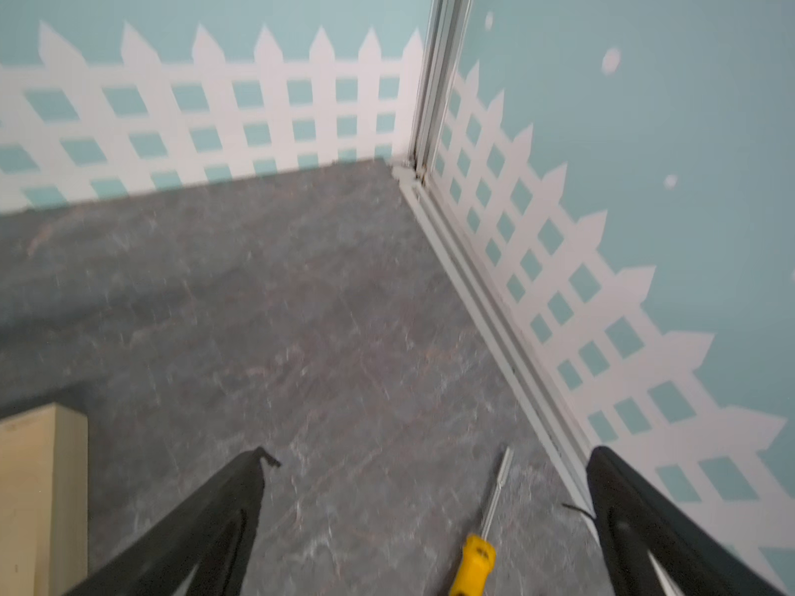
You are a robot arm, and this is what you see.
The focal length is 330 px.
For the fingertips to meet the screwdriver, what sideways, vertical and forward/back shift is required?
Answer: 40 millimetres right, 209 millimetres down, 81 millimetres forward
